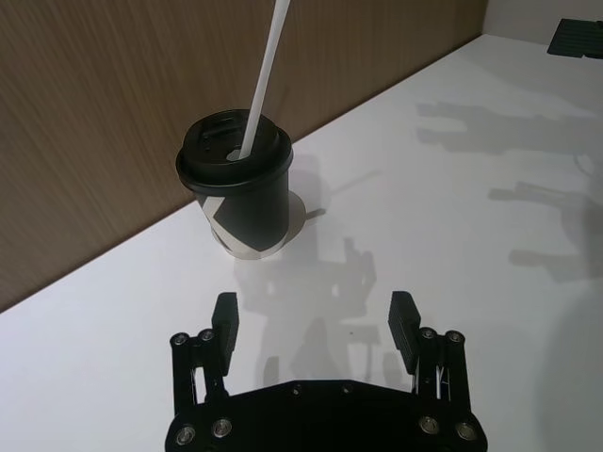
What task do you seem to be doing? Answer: I seem to be reaching for the cup with my gripper open.
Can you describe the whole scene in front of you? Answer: A dark cup with a black lid and a white straw stands on a white surface, beside a brown wood-grain panel. My black gripper is open at the bottom of the view, and shadows fall across the surface. Part of a dark object is visible in the top right corner.
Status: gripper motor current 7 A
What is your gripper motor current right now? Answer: My gripper motor current is 7 A.
I'd like the distance from the camera to the spot at 241,268. Answer in centimeters. Number only. Answer: 32.4
Pick the nearer of the spot at 576,115 and the cup at 239,202. Answer: cup at 239,202
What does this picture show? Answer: A dark lidded cup with a white straw stands on a white surface in front of an open black gripper.
Identify whichever of the spot at 385,68 and the spot at 268,288 lies farther from the camera. Answer: spot at 385,68
